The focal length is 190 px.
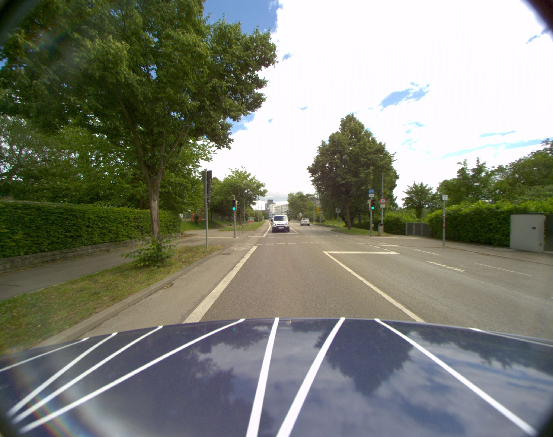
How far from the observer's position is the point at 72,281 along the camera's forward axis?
543cm

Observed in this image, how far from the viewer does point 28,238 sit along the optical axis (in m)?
5.96

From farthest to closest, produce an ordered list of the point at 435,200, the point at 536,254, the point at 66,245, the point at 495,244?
the point at 435,200, the point at 495,244, the point at 536,254, the point at 66,245

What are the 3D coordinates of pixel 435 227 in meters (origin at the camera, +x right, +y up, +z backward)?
(14.44, -0.60, -17.74)

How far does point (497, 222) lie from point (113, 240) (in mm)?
19402

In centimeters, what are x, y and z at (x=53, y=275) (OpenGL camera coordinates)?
(-680, -165, -589)

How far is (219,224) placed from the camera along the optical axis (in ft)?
143

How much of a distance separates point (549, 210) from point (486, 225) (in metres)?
2.29

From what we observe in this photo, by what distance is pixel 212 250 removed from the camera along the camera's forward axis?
977 cm

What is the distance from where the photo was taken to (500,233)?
1029 centimetres

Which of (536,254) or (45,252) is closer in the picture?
(45,252)

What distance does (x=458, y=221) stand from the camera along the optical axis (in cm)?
1367

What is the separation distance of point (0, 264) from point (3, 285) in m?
0.87

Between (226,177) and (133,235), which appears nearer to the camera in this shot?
(133,235)

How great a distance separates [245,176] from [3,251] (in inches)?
1227

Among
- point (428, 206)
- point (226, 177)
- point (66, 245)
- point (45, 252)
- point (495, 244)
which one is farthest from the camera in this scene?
point (428, 206)

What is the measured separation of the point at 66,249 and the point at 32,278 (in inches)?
64.4

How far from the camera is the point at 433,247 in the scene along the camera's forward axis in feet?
36.4

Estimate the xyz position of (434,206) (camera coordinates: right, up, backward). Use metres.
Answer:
(38.03, 3.48, -47.22)

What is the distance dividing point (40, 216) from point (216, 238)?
10397mm

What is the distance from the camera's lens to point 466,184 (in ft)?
109

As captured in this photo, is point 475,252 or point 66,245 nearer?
point 66,245

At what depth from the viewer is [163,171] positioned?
7.14 metres
